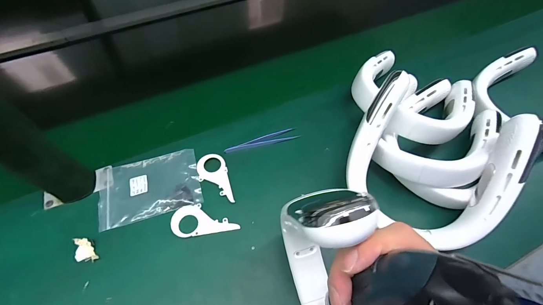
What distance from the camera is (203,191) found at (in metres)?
0.415

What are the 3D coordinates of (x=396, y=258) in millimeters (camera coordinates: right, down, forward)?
(74, 62, 159)

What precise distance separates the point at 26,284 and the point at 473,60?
88.8 cm

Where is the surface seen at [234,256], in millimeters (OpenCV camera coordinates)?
(-50, 141, 367)

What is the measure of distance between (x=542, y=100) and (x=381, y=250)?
627 millimetres

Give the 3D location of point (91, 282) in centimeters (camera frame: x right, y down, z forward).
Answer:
(-23.2, 16.8, 34.9)

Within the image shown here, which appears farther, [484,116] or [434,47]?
[434,47]

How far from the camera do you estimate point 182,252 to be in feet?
1.194

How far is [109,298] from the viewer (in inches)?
13.35

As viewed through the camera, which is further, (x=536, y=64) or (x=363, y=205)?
(x=536, y=64)

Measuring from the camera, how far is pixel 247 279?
0.354 metres

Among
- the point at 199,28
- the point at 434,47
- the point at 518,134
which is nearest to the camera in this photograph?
the point at 518,134

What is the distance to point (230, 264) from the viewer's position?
361 millimetres

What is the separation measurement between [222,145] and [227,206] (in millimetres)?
120

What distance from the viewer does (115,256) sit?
36.7 centimetres

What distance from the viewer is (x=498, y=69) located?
0.497m

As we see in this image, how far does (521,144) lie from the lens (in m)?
0.310

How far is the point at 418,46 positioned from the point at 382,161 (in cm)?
43.4

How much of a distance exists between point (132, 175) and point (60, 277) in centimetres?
15.7

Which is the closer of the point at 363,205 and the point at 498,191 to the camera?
the point at 363,205

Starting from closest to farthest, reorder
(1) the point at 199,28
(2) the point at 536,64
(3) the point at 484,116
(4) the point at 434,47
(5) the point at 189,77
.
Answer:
1. (3) the point at 484,116
2. (2) the point at 536,64
3. (4) the point at 434,47
4. (1) the point at 199,28
5. (5) the point at 189,77

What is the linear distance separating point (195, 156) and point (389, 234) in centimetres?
34.4

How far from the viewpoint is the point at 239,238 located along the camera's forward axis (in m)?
0.378
